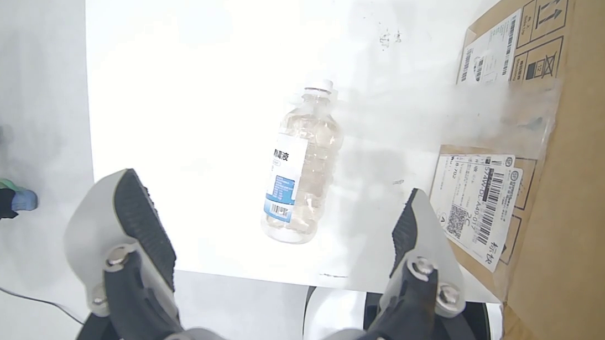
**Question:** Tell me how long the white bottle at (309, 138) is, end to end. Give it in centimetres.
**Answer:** 19.8 cm or so.

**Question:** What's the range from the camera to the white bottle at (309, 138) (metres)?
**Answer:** Around 0.281 m.

